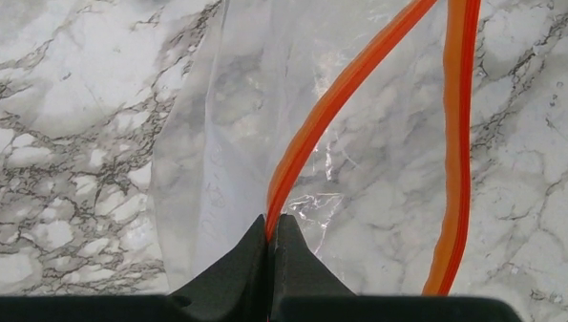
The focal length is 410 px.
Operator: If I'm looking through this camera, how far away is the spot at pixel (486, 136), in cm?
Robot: Around 35.1 cm.
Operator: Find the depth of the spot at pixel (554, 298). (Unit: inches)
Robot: Around 13.5 in.
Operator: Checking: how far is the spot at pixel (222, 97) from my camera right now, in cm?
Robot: Around 34.7 cm.
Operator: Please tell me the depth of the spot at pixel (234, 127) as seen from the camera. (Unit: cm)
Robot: Around 34.5 cm.
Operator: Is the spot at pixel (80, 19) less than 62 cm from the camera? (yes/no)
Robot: Yes.
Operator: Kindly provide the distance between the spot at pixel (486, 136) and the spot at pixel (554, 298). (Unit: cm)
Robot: Around 15.0 cm.
